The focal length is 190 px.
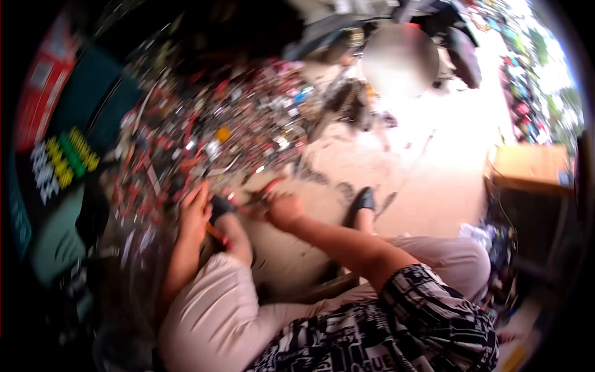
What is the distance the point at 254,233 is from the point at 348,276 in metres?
0.31

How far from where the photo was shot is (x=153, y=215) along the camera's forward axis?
1.456 ft

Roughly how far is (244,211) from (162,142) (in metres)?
0.31

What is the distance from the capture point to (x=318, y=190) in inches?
22.89

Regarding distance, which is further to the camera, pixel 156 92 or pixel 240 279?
pixel 156 92

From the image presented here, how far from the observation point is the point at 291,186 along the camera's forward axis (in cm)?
53.8

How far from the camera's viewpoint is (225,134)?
48.3 cm

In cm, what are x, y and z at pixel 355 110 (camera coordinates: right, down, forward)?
(17.6, -21.4, 55.6)

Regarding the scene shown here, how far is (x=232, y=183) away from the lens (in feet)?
1.70

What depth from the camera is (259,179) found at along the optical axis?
527 millimetres

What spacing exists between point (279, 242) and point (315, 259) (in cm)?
14.0

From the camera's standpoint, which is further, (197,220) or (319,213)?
(319,213)

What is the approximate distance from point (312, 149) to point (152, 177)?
0.49 meters

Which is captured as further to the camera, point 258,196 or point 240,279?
point 258,196

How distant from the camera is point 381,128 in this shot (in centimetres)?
60.9

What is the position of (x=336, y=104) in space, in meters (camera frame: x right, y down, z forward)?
(0.110, -0.225, 0.544)

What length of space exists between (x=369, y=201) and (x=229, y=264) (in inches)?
18.33

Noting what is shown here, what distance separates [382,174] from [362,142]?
0.14 meters

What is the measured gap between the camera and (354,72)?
0.56 m

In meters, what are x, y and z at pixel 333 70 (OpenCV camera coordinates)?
(0.111, -0.352, 0.546)

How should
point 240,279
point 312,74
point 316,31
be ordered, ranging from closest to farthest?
point 240,279
point 316,31
point 312,74

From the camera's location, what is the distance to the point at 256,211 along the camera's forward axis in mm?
517

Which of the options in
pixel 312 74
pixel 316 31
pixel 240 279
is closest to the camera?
pixel 240 279
